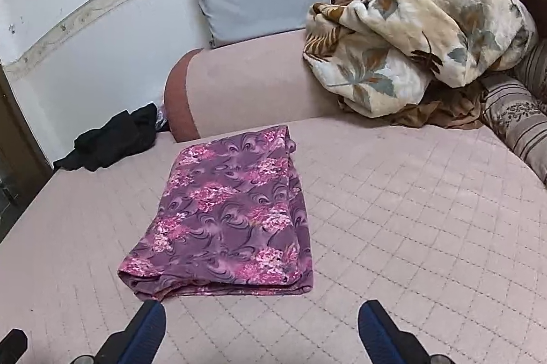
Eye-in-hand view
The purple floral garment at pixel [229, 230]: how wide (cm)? Approx. 21.4 centimeters
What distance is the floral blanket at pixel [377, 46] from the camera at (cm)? Approx. 46.5 centimeters
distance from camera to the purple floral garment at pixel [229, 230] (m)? Approx. 0.329 meters
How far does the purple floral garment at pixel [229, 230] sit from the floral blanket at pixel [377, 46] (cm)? Approx. 47.4 centimeters
